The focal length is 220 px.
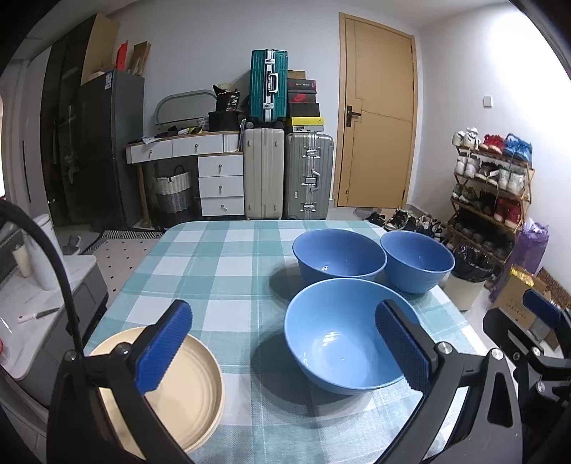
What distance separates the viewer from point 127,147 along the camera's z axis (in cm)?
131.5

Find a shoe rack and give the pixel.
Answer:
[493, 186]

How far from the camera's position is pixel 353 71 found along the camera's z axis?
1.607 m

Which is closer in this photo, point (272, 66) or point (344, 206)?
point (272, 66)

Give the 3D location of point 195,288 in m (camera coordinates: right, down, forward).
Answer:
(-0.170, 0.099, 0.390)

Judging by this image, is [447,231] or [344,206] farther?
[344,206]

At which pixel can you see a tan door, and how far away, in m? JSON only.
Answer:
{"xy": [378, 118], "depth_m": 1.839}

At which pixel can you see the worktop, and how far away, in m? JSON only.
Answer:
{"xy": [214, 271], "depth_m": 0.444}

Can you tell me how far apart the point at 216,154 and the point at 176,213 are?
0.577 m

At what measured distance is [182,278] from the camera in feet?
1.357

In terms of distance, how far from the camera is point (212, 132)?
1384mm

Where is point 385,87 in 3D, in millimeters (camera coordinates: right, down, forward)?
(1041, -1524, 1686)

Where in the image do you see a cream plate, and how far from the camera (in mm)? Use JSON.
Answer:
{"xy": [186, 389], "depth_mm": 203}

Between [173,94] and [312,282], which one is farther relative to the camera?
[173,94]

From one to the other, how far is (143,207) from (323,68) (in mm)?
2101

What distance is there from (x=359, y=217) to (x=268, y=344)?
6.260ft

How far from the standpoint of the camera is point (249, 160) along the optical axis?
1490 millimetres

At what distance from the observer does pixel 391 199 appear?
2.258 m

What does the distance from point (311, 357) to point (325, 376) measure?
3.3cm

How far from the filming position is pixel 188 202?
1.674 meters

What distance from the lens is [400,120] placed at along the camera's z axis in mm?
1850
